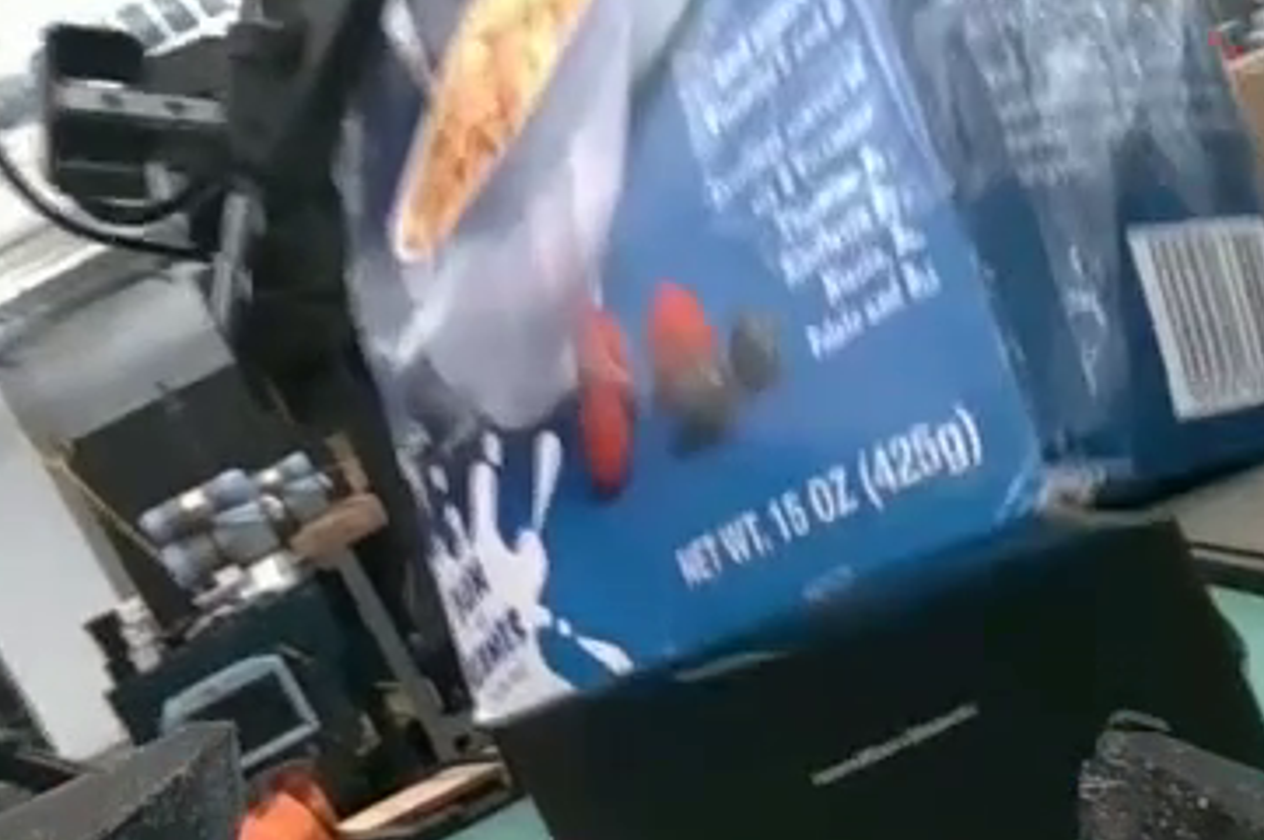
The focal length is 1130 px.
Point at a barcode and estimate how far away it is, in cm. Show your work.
Location: (1209, 264)
Opposite edges: (1198, 223), (1244, 407)
Span in pixels = sqrt((1244 - 1198)^2 + (407 - 223)^2) = 190 px
True span: about 2.4 cm
Depth = focal length * true span / span in pixels = 1130 * 2.4 / 190 = 14.3 cm
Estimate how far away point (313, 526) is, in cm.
302.5
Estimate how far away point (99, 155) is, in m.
0.36
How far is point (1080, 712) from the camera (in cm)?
36.8
